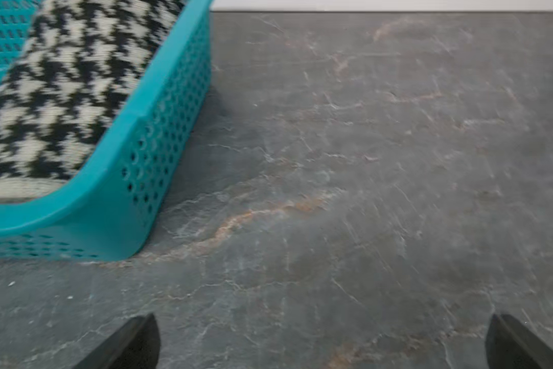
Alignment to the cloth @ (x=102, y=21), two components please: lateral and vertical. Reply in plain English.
Move the gripper 16.9 cm left and 4.5 cm up.

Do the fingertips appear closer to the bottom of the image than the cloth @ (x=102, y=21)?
Yes.

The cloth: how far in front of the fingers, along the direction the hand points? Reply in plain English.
It's 20.4 cm.

